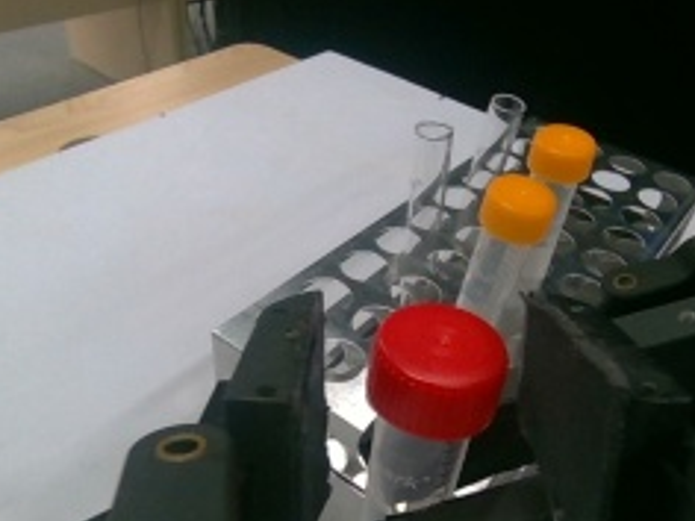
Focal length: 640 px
Which one's nearer, the orange cap near [516, 204] or the red screw cap near [440, 351]? Answer in a sentence. -> In the comparison between the orange cap near [516, 204] and the red screw cap near [440, 351], the closer to the camera is the red screw cap.
What does the orange cap near [516, 204] measure across (mm)? Answer in a sentence. -> To grasp the orange cap near [516, 204], the gripper must open about 20 millimetres.
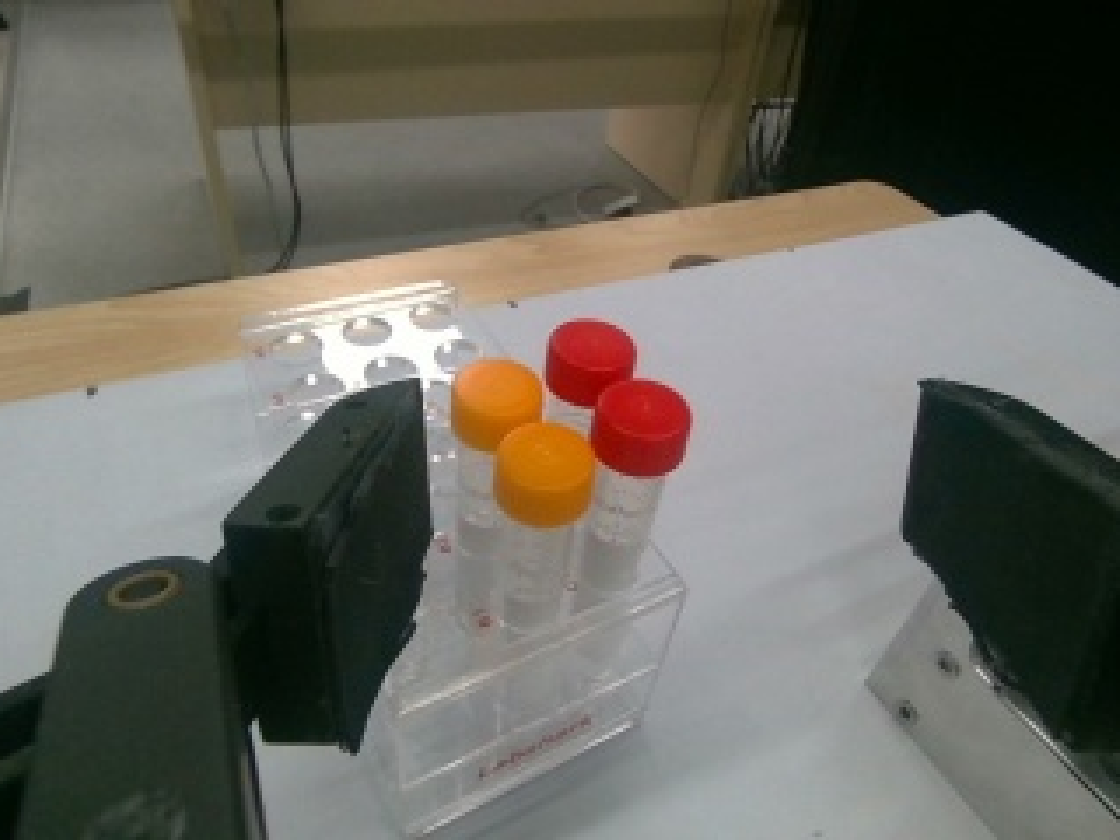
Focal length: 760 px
What does the red cap near [638, 421] measure across (mm)? Answer in a sentence. -> To grasp the red cap near [638, 421], the gripper must open about 20 millimetres.
